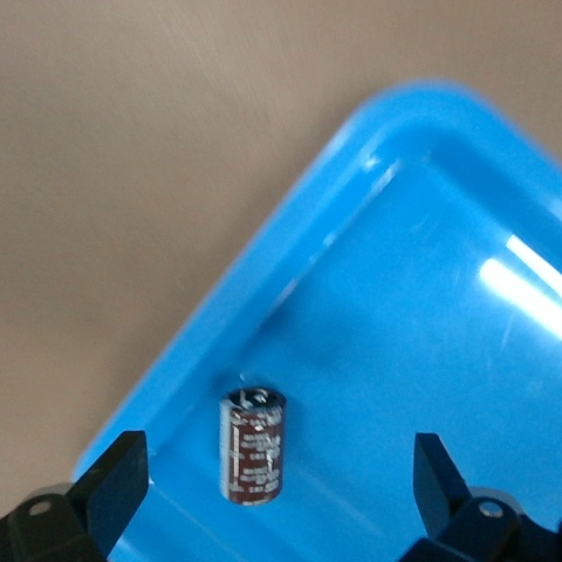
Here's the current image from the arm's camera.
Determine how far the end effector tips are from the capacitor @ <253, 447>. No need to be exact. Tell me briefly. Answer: Measured from the fingertips, the capacitor @ <253, 447> is 4 centimeters away.
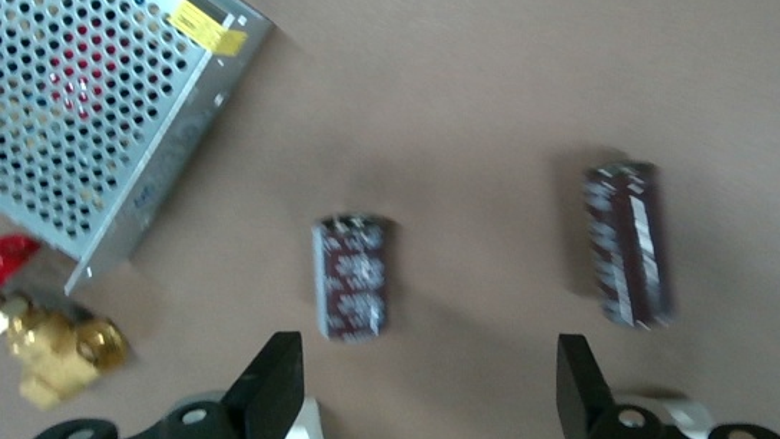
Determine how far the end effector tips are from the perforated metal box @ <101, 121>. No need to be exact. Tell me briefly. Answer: Measured from the fingertips, the perforated metal box @ <101, 121> is 16 centimeters away.
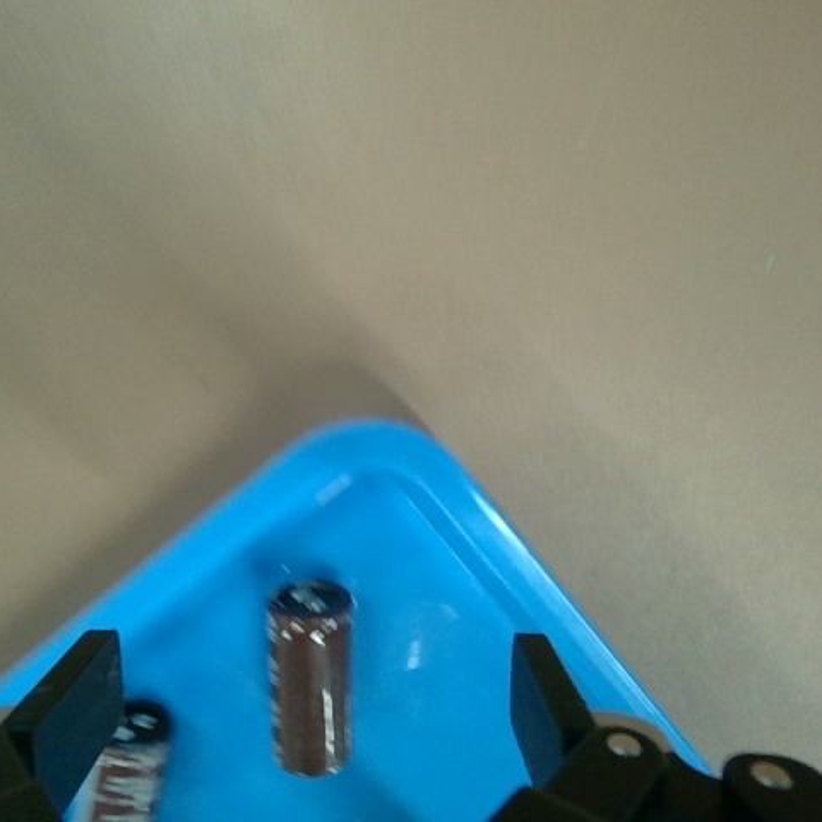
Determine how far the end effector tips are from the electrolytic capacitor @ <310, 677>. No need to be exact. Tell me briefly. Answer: Measured from the fingertips, the electrolytic capacitor @ <310, 677> is 6 centimeters away.
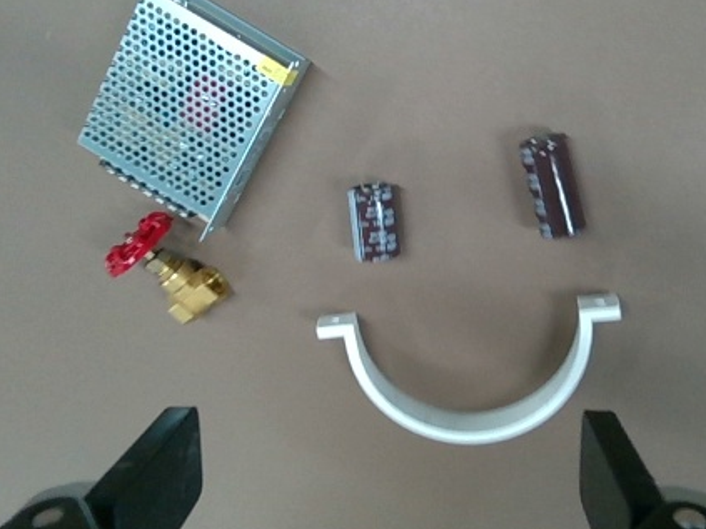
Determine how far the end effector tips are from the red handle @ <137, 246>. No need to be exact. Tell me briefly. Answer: Measured from the fingertips, the red handle @ <137, 246> is 31 centimeters away.
